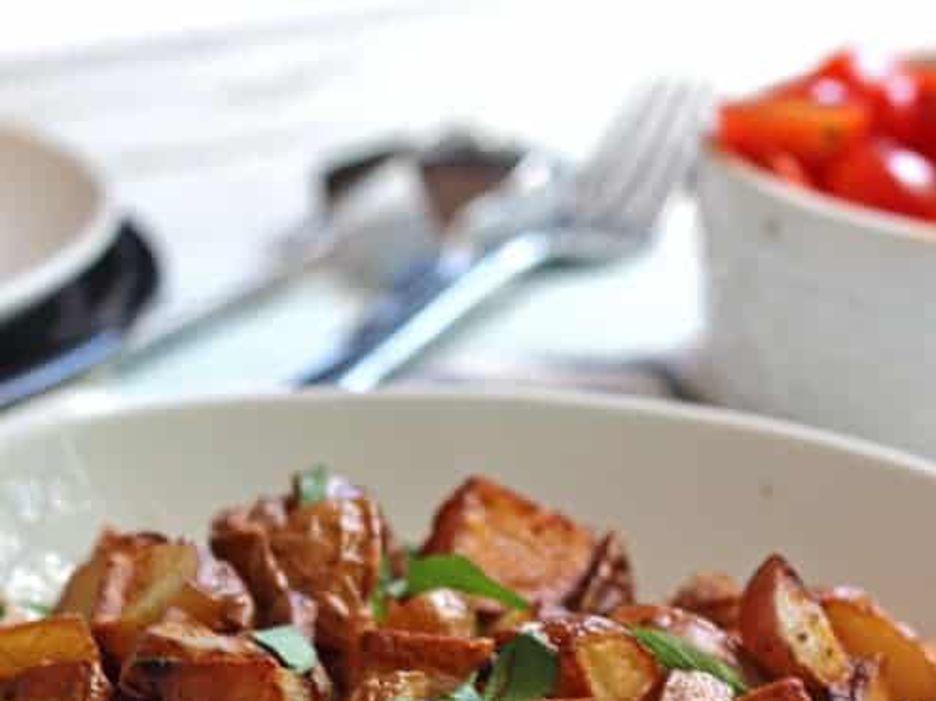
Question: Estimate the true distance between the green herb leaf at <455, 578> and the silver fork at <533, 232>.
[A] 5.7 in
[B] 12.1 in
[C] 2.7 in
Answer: [B] 12.1 in

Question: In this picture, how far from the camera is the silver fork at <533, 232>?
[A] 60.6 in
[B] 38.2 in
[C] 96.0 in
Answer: [B] 38.2 in

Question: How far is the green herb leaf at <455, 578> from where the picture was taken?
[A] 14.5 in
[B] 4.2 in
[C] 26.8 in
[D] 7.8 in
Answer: [C] 26.8 in

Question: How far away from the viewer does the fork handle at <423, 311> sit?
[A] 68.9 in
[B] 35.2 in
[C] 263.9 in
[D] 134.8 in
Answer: [B] 35.2 in

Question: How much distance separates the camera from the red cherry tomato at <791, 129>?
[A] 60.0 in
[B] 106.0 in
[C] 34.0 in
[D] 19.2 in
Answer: [C] 34.0 in

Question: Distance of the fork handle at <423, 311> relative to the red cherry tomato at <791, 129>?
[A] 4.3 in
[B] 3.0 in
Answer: [A] 4.3 in

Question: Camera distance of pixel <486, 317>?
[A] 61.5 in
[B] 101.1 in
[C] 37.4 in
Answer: [C] 37.4 in

